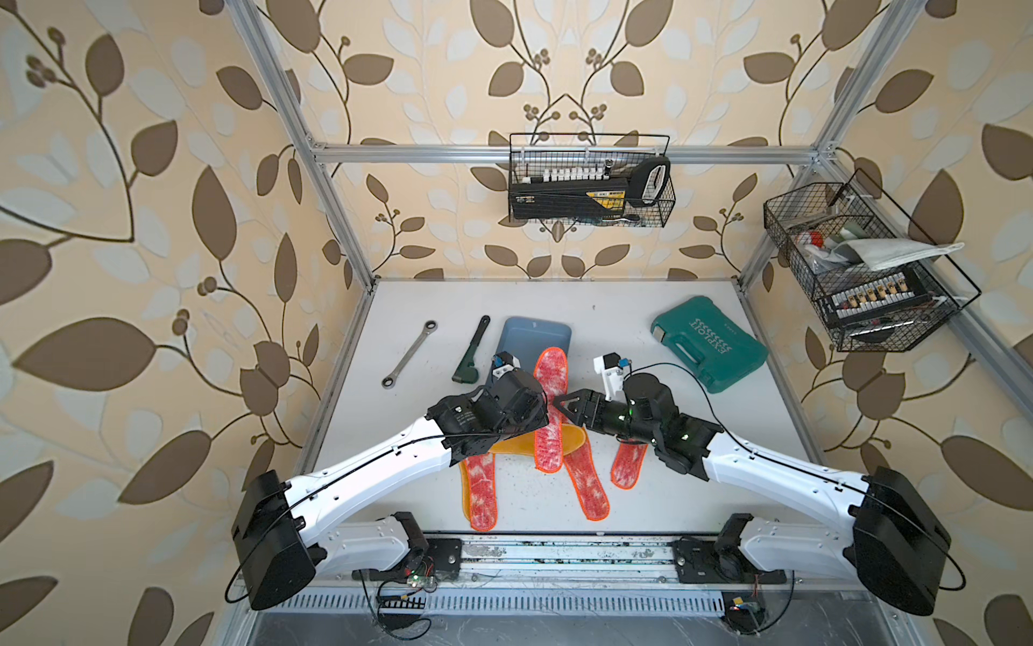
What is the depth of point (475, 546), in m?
0.773
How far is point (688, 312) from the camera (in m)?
1.100
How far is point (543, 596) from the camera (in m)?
0.721
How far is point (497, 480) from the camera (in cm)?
85.9
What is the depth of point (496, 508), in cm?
81.5
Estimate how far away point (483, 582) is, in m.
0.732
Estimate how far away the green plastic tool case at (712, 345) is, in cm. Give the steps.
Actual size ~ 24.2 cm
Edges: (678, 311), (746, 379)
Apparent size = sqrt((746 - 678)**2 + (379 - 311)**2) = 96 px
Focal length ~ 400 px
Depth = focal length * actual size / apparent size = 400 * 24.2 / 96 = 100.8 cm
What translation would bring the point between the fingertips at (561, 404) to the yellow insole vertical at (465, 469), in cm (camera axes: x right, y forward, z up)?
-20.2, 7.7, -15.7
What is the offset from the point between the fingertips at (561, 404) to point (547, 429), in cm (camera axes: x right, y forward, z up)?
-2.7, -1.3, -4.6
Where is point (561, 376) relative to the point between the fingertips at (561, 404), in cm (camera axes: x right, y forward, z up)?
0.2, 0.8, 5.5
